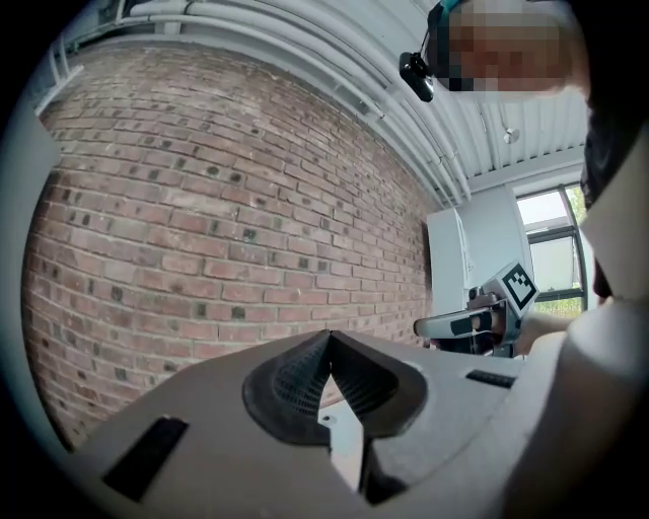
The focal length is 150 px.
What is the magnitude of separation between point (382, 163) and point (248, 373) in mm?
1305

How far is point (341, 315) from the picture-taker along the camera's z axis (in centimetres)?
60.7

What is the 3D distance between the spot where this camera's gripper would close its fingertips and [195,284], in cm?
42.7

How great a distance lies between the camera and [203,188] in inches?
14.43

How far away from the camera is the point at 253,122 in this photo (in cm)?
46.8

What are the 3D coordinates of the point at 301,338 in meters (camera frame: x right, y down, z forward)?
(-0.017, 0.054, 0.095)

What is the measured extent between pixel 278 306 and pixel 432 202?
2163mm

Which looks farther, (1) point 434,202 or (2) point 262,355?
(1) point 434,202

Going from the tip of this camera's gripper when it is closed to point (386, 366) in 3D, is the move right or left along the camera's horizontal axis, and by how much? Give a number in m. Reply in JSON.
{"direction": "right", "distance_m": 0.020}

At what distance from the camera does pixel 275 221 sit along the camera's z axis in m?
0.497

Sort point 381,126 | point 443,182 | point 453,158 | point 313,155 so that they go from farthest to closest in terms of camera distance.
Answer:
1. point 443,182
2. point 453,158
3. point 381,126
4. point 313,155

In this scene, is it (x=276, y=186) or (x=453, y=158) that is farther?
(x=453, y=158)

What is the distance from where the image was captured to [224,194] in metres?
0.404

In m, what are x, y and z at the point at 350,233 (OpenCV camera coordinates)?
(0.111, -0.109, 0.697)

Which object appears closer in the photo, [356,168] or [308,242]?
[308,242]

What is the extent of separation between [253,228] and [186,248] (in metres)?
0.204

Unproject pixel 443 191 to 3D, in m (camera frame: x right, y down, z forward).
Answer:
(1.556, -0.879, 1.649)

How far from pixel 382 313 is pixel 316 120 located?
1125 millimetres

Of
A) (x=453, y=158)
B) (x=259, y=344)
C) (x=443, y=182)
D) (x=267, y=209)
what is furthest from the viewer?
(x=443, y=182)

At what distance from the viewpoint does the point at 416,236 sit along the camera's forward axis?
3.818 ft

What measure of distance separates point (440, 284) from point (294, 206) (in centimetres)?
121.6

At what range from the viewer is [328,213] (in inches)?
24.96

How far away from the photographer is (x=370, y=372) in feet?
0.219

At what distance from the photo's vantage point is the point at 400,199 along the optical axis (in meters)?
1.080

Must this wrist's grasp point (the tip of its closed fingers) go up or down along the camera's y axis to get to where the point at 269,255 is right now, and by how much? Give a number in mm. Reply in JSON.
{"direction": "up", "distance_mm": 57}

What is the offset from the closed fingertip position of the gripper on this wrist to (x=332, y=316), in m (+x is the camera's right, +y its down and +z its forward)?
(0.015, 0.183, 0.471)

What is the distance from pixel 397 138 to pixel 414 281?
1.266 metres
